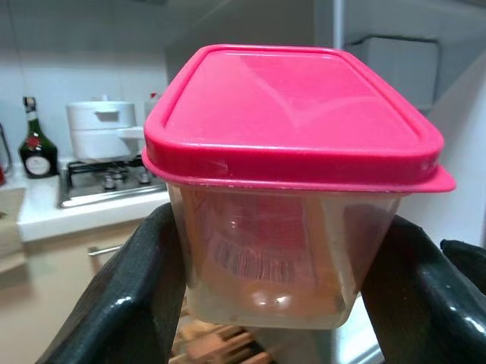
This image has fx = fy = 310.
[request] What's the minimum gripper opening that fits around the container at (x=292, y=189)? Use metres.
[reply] 0.066 metres.
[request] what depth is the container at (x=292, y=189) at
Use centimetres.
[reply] 5.8 centimetres.
